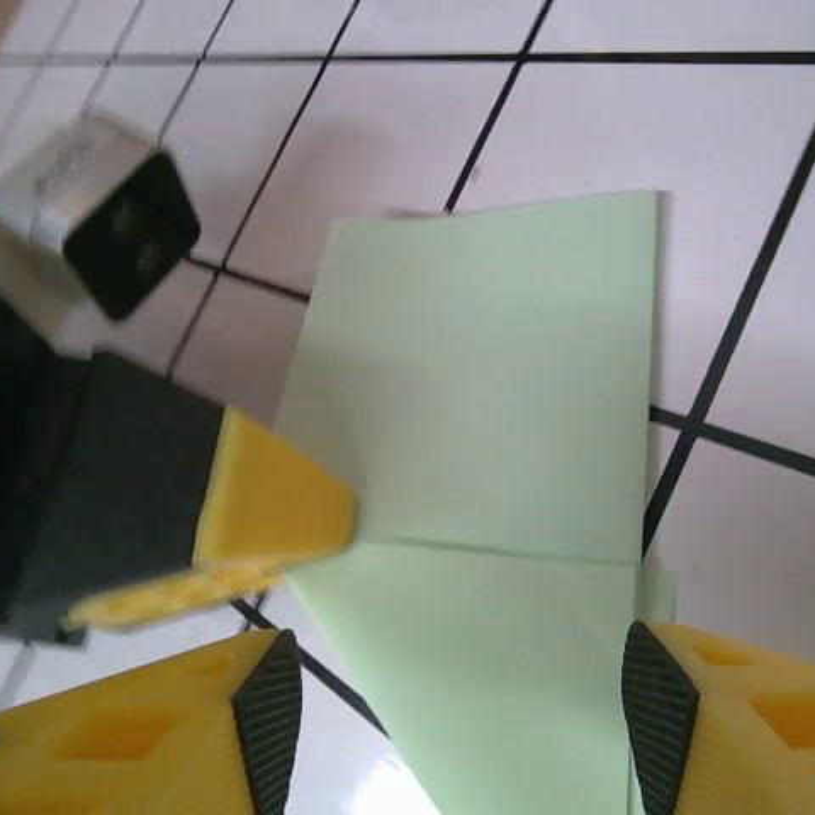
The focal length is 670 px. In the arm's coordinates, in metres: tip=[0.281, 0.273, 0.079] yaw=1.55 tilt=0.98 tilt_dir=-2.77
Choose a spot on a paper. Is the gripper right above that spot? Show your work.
Paper: at (469, 382)
Spot straight below the gripper: (617, 678)
Offset right in the picture ≈ -0.033 m
Offset up in the picture ≈ 0.080 m
Picture right, in the arm's axes = (cos(yaw), sin(yaw)) = (cos(1.55), sin(1.55)) = (0.021, 1.000)
Picture up, in the arm's axes = (-sin(yaw), cos(yaw)) = (-1.000, 0.021)
Move = offset right * picture right + offset up * picture up = -0.033 * (0.021, 1.000) + 0.080 * (-1.000, 0.021) = (-0.081, -0.031) m
New position = tip + move = (0.281, 0.273) + (-0.081, -0.031) = (0.200, 0.242) m
Length of the move = sqrt((-0.081)^2 + (-0.031)^2) = 0.087 m
Lined up (within 0.02 m)? 0.087 >= 0.02, so no
